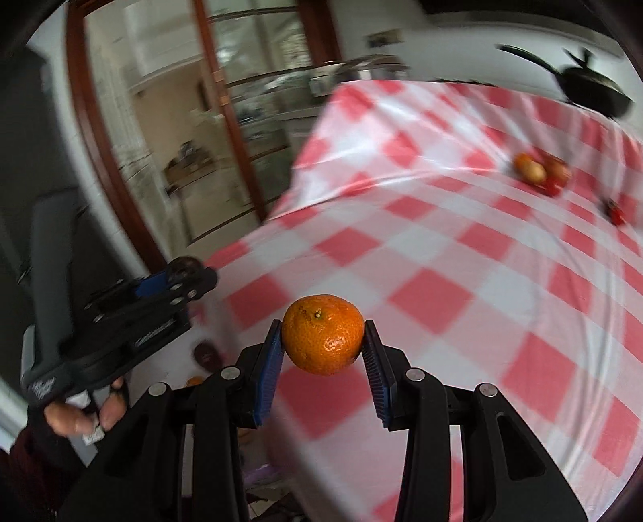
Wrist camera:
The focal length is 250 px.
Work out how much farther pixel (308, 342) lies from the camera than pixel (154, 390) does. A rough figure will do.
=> 37 millimetres
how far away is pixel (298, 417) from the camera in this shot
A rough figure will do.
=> 139 millimetres
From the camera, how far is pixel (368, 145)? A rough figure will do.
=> 349 millimetres
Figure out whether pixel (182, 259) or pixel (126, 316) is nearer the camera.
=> pixel (126, 316)
